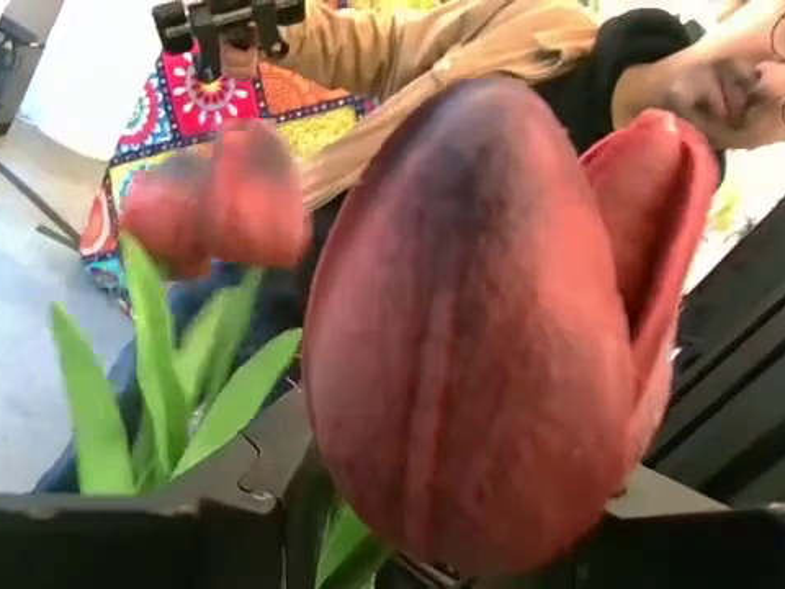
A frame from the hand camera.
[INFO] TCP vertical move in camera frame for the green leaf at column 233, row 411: down
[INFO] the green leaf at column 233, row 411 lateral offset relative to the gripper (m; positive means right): -0.04
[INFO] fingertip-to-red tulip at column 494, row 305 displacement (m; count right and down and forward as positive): (0.01, -0.03, -0.04)
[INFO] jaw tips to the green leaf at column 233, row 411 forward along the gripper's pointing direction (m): 0.06
